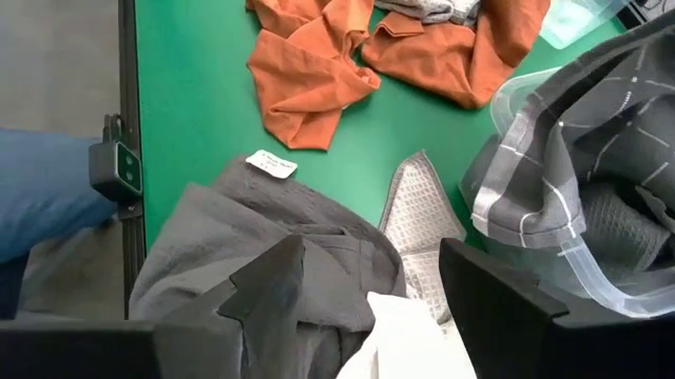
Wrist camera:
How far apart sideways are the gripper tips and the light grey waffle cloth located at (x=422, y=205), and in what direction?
Looks like 82 mm to the right.

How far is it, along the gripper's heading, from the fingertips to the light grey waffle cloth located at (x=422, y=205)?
253 mm forward.

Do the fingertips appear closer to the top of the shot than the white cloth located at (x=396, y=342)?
Yep.

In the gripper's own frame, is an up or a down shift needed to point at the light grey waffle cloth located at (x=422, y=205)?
The gripper should go down.

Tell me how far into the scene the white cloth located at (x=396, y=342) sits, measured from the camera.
277 mm.

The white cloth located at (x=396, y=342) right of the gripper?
yep

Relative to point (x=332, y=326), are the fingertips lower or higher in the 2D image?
In the 2D image, the fingertips appear higher than point (x=332, y=326).

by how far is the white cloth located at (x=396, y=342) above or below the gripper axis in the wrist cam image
Should be 158 mm down.

